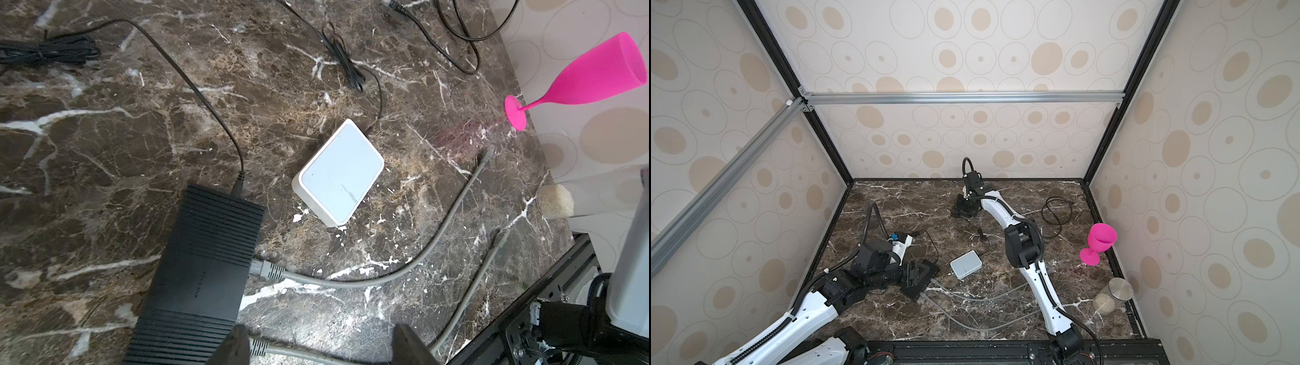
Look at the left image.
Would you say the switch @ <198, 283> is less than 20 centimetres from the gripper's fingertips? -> yes
